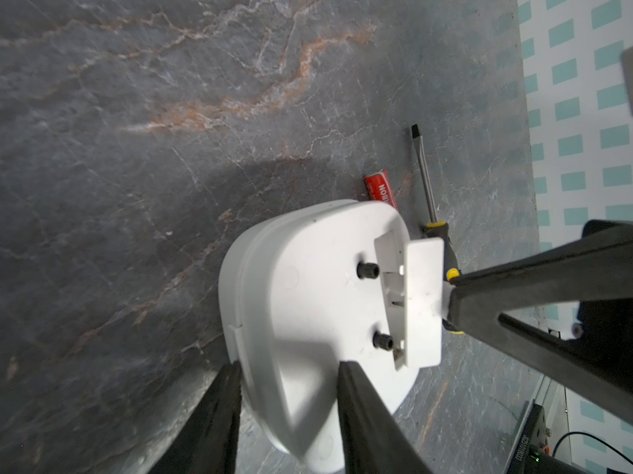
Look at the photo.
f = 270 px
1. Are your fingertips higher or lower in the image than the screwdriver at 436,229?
Lower.
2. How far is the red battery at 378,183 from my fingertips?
122 millimeters.
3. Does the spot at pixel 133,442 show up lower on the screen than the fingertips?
Yes.
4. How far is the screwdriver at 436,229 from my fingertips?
168 millimeters.
